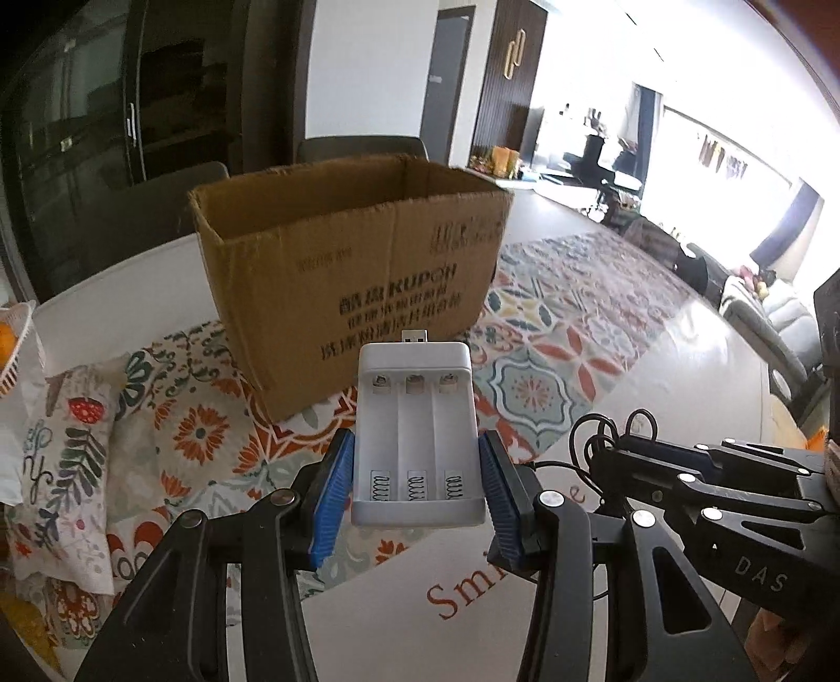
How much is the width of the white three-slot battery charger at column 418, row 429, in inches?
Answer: 1.9 in
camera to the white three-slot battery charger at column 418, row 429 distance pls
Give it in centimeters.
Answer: 12.2 cm from the camera.
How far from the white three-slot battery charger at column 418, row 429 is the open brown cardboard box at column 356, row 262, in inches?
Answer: That's roughly 4.3 in.
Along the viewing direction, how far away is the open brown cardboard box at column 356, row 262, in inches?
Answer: That's 7.2 in.
